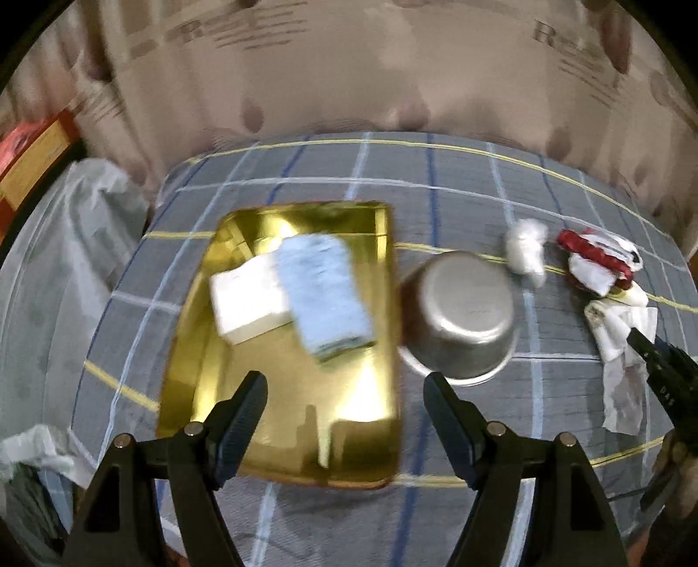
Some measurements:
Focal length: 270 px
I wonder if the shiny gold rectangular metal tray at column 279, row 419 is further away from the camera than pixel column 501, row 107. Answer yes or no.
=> No.
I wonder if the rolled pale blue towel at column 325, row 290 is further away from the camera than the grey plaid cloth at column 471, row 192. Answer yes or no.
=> No.
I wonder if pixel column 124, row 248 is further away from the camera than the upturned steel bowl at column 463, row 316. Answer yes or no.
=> Yes.
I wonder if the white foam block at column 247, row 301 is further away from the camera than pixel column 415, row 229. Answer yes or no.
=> No.
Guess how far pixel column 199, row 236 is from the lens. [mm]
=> 315 mm.
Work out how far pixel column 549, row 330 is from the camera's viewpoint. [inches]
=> 8 in.
